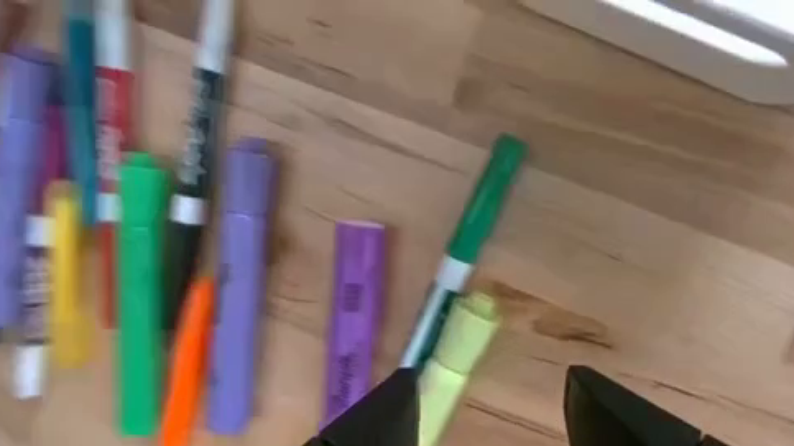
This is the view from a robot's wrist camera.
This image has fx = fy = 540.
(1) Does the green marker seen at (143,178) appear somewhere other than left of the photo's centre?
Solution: no
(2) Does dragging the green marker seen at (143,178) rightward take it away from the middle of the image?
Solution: no
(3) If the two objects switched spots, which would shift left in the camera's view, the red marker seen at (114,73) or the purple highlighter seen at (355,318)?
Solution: the purple highlighter
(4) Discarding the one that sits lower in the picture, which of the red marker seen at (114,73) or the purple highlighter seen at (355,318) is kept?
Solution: the red marker
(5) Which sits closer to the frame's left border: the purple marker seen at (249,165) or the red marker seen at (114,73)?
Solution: the red marker
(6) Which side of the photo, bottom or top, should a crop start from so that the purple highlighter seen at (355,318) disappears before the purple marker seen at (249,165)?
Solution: bottom
